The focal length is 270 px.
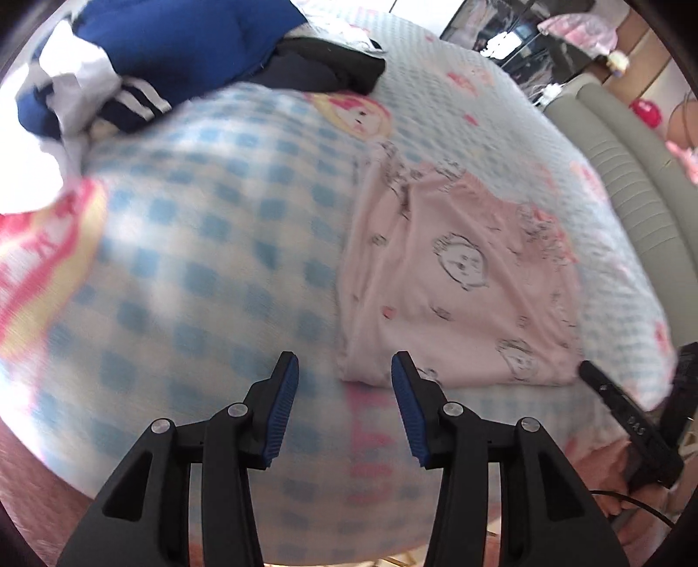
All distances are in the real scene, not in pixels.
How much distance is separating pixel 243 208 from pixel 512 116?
88.9 cm

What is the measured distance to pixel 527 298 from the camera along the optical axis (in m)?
0.181

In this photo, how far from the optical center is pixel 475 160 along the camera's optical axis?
30.9 centimetres

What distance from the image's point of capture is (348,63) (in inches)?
9.70

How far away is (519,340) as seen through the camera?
0.168 m

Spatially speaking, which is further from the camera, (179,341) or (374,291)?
(374,291)

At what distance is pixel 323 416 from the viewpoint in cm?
11.5

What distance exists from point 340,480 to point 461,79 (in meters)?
0.942

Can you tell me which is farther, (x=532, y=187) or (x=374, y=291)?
(x=532, y=187)

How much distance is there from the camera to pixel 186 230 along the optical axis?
0.375 ft

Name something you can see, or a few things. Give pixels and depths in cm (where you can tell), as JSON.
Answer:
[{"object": "bulky royal-blue padded garment", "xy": [183, 39]}, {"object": "black garment", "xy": [332, 69], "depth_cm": 23.5}]

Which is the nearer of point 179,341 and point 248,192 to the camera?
point 179,341

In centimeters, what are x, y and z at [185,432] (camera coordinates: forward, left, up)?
(6.6, 4.9, -4.4)

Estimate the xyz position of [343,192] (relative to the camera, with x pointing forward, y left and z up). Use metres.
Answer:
(0.171, -0.001, 0.065)

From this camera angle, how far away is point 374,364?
0.418 ft

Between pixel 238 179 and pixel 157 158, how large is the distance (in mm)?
63

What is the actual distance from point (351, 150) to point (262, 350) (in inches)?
6.86

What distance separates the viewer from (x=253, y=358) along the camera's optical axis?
113 millimetres
